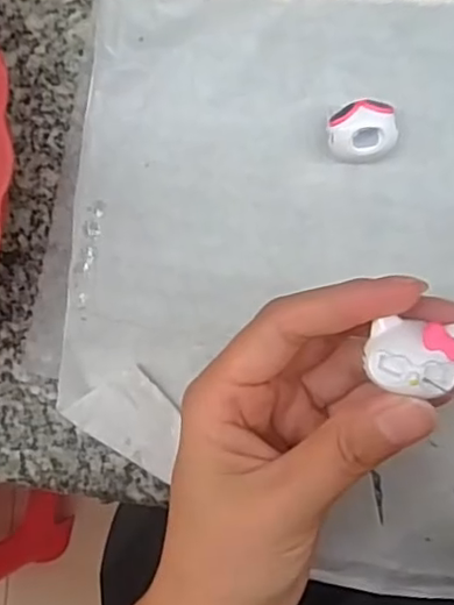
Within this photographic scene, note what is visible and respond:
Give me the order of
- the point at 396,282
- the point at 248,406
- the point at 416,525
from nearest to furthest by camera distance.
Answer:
the point at 396,282 < the point at 248,406 < the point at 416,525

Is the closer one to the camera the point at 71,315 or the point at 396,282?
the point at 396,282

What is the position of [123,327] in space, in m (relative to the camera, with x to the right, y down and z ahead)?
(-0.043, 0.010, 0.279)

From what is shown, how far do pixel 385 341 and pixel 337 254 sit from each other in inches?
3.61

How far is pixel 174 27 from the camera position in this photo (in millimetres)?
279

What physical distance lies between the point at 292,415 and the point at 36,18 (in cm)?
20.3

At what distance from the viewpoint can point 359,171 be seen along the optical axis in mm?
273

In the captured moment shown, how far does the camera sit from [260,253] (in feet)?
0.909

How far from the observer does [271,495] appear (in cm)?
19.5

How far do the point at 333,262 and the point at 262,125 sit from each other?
6.2 cm

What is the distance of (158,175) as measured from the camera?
0.279m

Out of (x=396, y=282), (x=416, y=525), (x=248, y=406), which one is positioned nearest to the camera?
(x=396, y=282)

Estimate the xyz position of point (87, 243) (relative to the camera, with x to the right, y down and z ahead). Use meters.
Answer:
(-0.058, -0.024, 0.278)

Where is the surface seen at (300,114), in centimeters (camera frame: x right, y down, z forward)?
(2.9, -7.5, 27.6)

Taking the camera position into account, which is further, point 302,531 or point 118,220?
point 118,220

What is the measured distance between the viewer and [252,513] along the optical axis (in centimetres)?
19.6

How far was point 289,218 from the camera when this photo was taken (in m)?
0.276

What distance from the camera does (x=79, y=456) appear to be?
0.932ft

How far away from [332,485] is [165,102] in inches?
6.56

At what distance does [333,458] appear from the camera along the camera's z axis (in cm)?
19.1

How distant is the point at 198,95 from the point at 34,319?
116 mm

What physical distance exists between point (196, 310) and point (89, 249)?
5.1 cm
